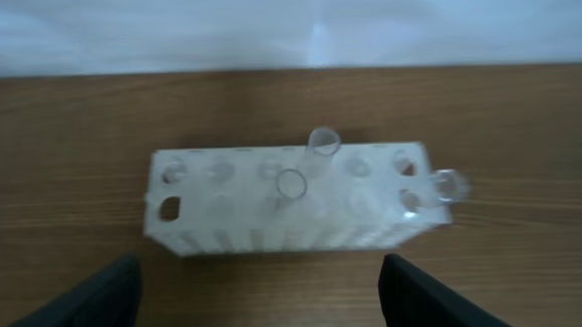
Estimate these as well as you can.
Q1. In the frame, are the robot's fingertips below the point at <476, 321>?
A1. Nope

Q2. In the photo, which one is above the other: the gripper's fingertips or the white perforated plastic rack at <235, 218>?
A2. The white perforated plastic rack at <235, 218>

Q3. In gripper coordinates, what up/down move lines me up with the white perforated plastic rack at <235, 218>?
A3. Down: 4.9 centimeters

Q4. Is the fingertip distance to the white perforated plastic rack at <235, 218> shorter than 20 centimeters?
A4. Yep

